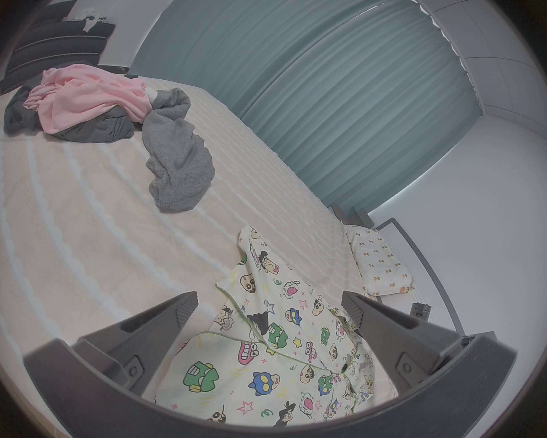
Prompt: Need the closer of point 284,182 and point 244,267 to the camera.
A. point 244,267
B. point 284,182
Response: A

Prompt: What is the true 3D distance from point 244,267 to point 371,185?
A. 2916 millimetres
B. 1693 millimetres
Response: B

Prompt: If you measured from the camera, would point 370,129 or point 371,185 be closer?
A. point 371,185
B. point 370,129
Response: B

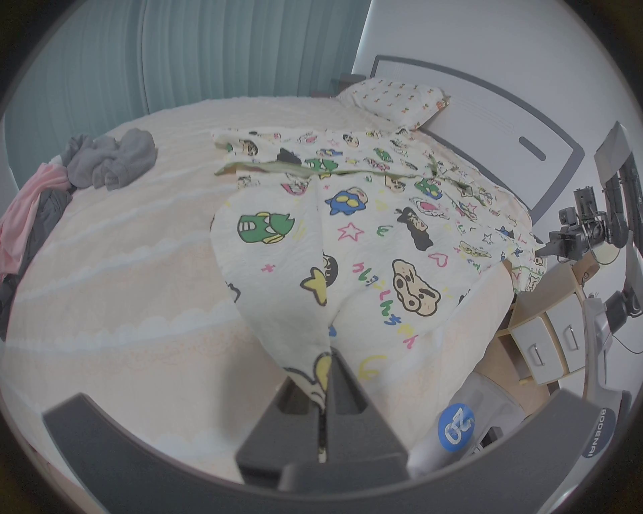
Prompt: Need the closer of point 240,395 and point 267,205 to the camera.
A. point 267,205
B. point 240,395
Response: B

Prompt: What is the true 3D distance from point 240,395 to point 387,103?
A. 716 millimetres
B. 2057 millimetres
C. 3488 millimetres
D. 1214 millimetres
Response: D

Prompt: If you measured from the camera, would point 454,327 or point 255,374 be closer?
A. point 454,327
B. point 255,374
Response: B

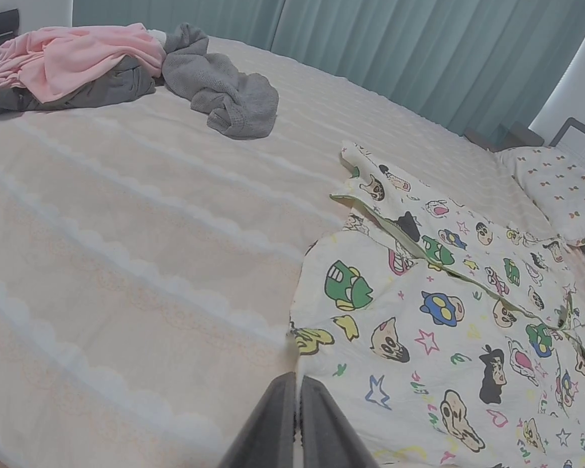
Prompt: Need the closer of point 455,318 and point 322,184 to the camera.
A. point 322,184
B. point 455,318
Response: B

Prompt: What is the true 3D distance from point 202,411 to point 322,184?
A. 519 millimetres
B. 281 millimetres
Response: B

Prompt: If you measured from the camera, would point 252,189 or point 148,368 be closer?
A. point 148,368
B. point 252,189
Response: A

